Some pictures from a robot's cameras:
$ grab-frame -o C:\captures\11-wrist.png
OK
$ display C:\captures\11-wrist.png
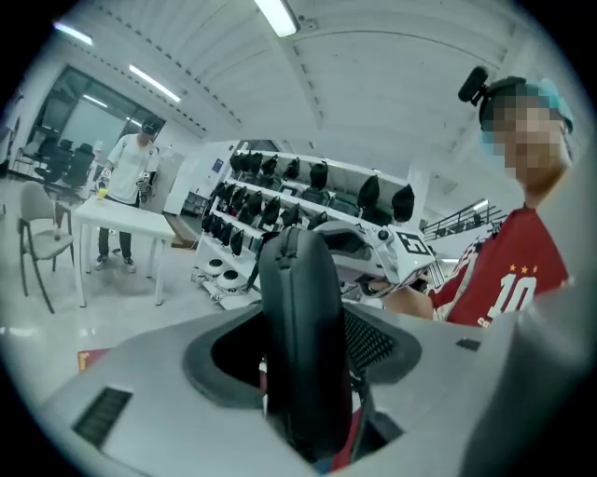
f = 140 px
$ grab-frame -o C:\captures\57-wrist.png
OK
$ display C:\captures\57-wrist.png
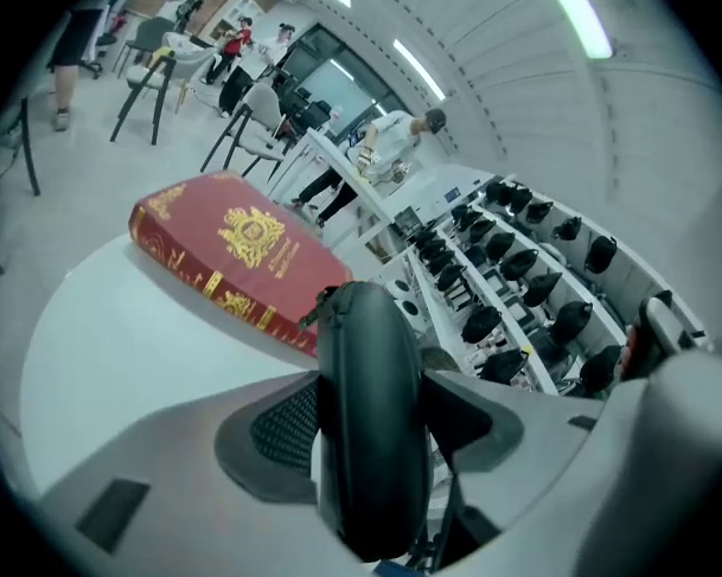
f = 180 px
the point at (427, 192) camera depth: 412.9 cm
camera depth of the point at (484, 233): 117.2 cm
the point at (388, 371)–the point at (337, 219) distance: 285.4 cm
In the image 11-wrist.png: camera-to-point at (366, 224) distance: 97.9 cm
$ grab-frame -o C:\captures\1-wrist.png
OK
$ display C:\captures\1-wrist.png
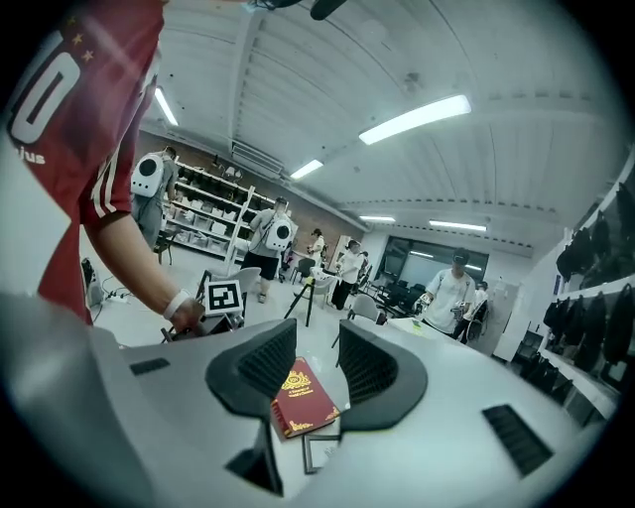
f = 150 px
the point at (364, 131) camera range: 137.0 cm
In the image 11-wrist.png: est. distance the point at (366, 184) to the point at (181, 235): 327.2 cm
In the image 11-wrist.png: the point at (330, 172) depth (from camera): 130.2 cm
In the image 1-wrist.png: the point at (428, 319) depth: 136.9 cm
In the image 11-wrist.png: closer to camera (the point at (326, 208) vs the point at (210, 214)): The point at (326, 208)
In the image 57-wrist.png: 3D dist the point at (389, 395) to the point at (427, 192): 507.1 cm
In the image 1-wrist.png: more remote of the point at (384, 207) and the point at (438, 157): The point at (384, 207)
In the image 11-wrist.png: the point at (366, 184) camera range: 95.8 cm
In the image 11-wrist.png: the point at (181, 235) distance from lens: 237.0 cm
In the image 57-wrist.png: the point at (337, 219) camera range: 268.5 cm
